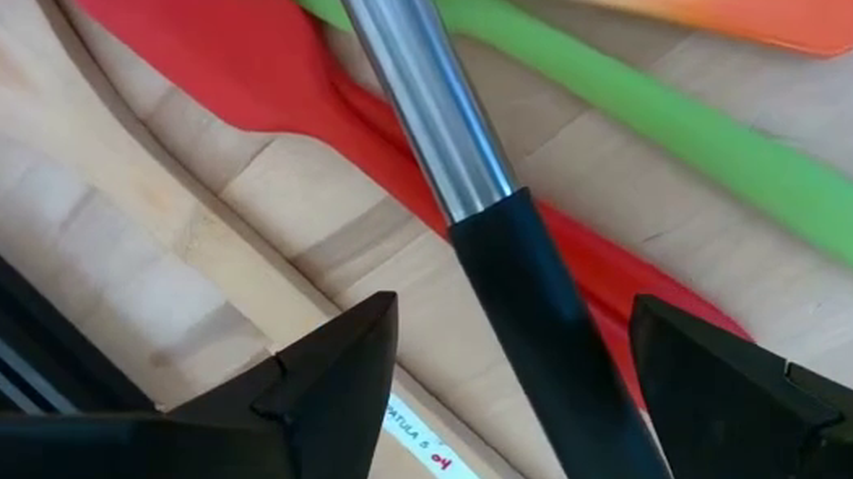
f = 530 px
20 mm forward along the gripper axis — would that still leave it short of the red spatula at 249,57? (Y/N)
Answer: Y
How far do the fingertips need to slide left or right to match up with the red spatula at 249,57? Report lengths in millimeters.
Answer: Roughly 63 mm to the left.
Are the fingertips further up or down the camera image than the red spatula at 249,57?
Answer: In the camera image, the fingertips appear further down.
